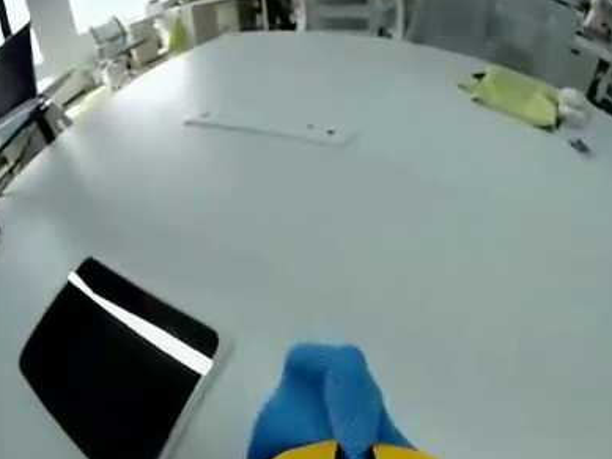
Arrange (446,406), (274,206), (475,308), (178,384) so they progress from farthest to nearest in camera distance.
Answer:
(274,206), (475,308), (178,384), (446,406)

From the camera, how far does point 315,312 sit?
263 mm

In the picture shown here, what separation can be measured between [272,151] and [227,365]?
28.2cm

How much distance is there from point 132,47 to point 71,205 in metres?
4.285

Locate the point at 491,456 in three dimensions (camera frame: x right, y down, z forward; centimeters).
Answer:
(13.0, 15.6, 16.6)

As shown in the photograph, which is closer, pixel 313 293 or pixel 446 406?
pixel 446 406

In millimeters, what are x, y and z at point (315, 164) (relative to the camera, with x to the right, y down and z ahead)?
(11, -80, 401)

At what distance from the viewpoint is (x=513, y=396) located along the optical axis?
19.3cm

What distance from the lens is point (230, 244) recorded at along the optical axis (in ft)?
1.060

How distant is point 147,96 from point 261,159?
47.8 centimetres

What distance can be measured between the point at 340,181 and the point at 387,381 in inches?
8.98

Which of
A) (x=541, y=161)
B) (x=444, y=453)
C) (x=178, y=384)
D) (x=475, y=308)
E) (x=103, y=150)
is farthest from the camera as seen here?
(x=103, y=150)

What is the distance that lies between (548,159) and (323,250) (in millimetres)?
385

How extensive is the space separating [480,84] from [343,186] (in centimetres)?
45.7

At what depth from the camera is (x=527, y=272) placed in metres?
0.270

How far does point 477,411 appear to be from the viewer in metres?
0.191

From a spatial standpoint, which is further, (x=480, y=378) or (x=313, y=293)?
(x=313, y=293)

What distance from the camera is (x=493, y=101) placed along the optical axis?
0.520 m

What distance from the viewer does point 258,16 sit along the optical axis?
3959mm

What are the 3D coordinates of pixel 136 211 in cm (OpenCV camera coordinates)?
(-21.4, -3.1, 38.2)

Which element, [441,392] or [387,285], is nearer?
[441,392]

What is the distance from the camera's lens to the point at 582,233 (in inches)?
11.82

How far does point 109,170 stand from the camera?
1.537 ft
